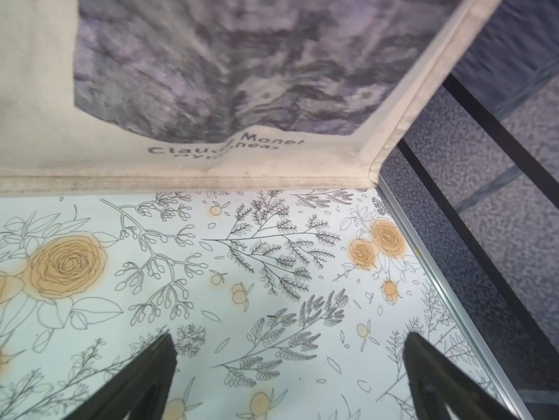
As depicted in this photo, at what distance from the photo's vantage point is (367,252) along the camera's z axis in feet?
0.73

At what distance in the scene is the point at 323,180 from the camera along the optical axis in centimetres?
25.5

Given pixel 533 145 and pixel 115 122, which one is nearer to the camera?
pixel 115 122

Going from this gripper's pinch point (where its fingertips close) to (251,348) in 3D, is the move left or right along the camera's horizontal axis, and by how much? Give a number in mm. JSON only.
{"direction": "left", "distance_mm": 22}

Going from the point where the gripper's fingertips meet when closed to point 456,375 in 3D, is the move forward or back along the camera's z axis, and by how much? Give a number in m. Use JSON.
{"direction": "back", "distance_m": 0.025}

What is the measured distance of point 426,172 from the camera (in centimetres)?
30.3

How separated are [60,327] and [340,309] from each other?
0.18 meters

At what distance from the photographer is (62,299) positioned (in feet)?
0.46

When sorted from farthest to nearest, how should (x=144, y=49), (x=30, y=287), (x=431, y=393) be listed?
1. (x=30, y=287)
2. (x=144, y=49)
3. (x=431, y=393)

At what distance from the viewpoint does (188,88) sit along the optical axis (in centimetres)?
13.5

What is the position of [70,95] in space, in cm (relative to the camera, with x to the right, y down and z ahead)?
(-11.3, -5.8, 13.1)

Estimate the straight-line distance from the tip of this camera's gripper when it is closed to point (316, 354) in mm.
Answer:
85

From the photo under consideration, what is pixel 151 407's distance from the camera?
8.2 centimetres

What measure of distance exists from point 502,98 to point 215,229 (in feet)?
0.96

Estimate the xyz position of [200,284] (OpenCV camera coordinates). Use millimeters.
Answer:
(-55, 48, 165)

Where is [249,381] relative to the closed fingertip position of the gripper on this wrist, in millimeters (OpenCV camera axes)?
(-21, 47, 50)

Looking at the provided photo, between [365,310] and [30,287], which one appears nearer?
[30,287]

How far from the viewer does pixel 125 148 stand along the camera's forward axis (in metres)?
0.17

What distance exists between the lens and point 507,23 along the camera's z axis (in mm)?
210

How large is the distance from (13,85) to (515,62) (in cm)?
37.1

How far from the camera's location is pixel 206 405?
13.3 centimetres

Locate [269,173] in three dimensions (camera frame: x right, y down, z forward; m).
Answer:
(-0.009, -0.034, 0.232)

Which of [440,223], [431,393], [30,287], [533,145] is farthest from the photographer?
[440,223]

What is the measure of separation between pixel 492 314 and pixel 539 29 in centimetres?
25.4

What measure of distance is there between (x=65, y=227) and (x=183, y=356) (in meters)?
0.11

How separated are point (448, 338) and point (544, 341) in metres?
0.11
